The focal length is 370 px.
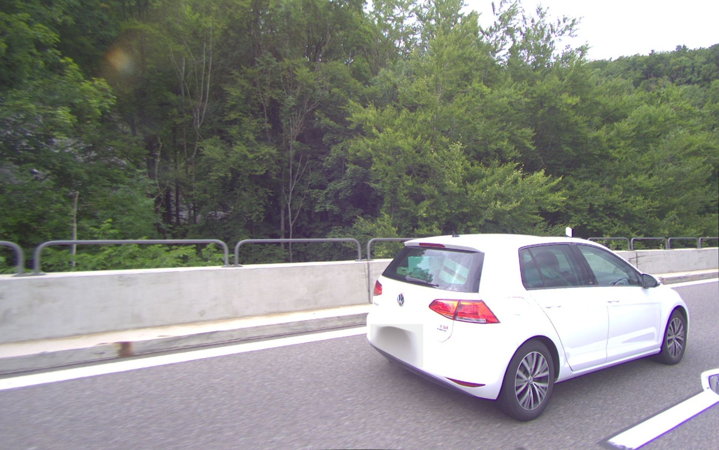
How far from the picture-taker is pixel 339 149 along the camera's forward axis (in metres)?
15.7

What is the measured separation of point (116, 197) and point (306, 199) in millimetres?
7779

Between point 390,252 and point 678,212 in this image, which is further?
point 678,212

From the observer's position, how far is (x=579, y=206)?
1732 cm

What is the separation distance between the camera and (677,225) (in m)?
18.3

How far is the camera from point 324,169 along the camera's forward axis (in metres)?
17.9

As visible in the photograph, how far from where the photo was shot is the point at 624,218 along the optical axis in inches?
663

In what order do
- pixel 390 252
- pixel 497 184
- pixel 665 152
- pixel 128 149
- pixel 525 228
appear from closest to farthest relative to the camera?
pixel 390 252 < pixel 497 184 < pixel 525 228 < pixel 128 149 < pixel 665 152

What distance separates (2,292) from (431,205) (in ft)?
34.4

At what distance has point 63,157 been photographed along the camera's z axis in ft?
46.3

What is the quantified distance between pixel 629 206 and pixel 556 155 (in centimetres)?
614

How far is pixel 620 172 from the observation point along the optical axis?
1865cm

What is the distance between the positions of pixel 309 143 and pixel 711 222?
68.0 ft

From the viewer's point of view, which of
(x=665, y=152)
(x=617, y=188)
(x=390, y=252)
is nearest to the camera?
(x=390, y=252)

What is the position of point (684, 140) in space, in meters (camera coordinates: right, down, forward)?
(17.95, -4.69, 20.54)

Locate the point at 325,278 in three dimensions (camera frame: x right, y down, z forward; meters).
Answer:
(-0.23, 0.31, 2.34)

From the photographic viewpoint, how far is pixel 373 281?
237 cm

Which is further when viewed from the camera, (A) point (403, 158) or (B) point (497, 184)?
(A) point (403, 158)

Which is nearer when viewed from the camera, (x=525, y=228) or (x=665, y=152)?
(x=525, y=228)

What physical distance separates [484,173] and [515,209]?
6.49 feet

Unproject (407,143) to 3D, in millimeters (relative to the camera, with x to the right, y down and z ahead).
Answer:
(1521, -2696, 12269)

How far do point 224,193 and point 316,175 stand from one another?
180 inches

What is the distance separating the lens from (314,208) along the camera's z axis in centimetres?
1903
